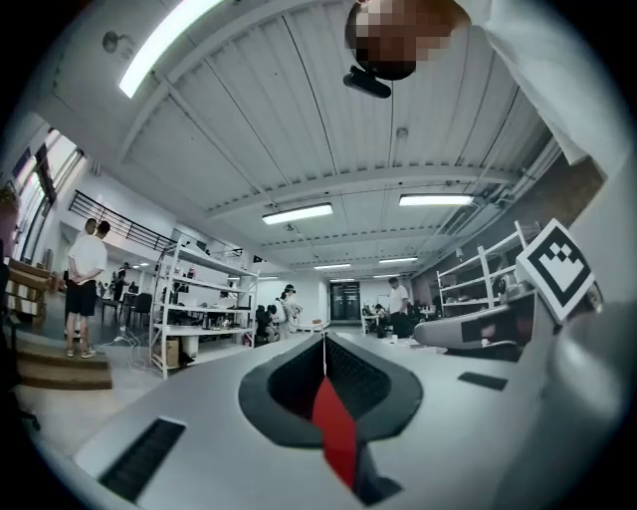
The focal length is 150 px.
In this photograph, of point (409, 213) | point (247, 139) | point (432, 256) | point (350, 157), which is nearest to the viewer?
point (247, 139)

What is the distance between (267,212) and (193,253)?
149.4 cm

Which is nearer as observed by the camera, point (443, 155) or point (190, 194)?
point (443, 155)

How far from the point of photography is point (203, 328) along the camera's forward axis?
2028 mm

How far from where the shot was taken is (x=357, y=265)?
5208mm

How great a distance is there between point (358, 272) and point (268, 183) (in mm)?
4365

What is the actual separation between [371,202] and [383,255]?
3.012 meters

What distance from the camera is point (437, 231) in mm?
2956

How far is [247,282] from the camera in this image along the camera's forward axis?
350.8 centimetres

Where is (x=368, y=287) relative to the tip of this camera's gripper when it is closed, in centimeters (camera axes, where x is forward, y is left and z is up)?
(538.0, -176.7, -104.9)

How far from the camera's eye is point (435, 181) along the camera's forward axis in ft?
6.094

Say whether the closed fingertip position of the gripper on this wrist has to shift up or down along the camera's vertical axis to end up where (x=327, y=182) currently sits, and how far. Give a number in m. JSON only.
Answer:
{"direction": "up", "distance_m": 1.090}

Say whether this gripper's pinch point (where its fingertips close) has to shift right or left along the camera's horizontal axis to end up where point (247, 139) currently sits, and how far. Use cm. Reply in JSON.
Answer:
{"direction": "left", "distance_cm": 86.1}

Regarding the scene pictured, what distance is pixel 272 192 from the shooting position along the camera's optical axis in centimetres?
215.4

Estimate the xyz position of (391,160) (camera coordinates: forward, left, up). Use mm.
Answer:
(1631, -898, 1260)

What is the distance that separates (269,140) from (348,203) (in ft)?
5.327

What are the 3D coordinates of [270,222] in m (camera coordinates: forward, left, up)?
(2.423, 0.875, 0.606)

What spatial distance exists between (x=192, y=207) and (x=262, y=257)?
7.725 feet

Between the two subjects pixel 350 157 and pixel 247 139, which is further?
pixel 350 157

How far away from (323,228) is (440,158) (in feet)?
8.385

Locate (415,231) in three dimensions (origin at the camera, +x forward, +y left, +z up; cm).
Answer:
(324.4, -225.4, 64.7)

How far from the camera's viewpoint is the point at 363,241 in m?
3.544

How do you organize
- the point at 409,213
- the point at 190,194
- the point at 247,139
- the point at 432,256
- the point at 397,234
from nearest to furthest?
the point at 247,139 → the point at 190,194 → the point at 409,213 → the point at 397,234 → the point at 432,256

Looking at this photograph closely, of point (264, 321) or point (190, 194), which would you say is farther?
point (264, 321)

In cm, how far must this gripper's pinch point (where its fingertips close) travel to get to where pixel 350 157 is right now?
206.1

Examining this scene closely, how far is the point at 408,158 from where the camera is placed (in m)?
1.571

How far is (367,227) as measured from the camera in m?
3.326
